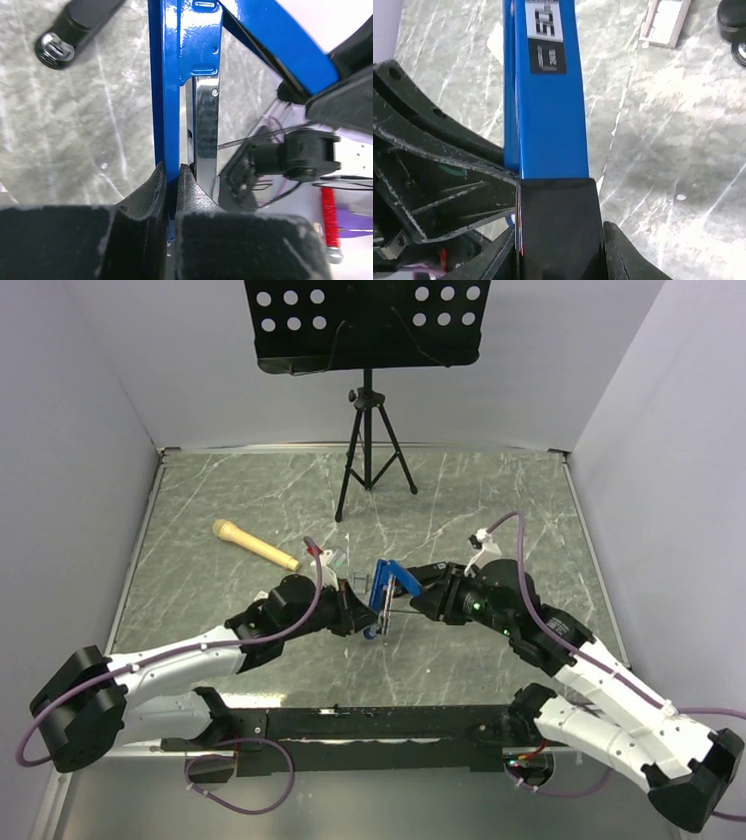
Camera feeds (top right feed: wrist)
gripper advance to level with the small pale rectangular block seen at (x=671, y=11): 0.249 m
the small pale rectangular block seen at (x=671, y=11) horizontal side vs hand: Right
